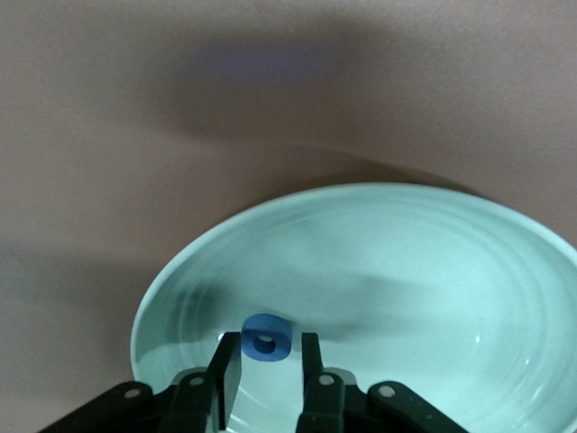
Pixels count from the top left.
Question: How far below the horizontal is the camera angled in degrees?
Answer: about 61 degrees

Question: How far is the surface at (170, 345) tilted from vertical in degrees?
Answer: about 47 degrees

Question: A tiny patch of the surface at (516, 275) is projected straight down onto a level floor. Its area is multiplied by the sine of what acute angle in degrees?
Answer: about 62 degrees

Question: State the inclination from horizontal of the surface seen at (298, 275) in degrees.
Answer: about 0 degrees

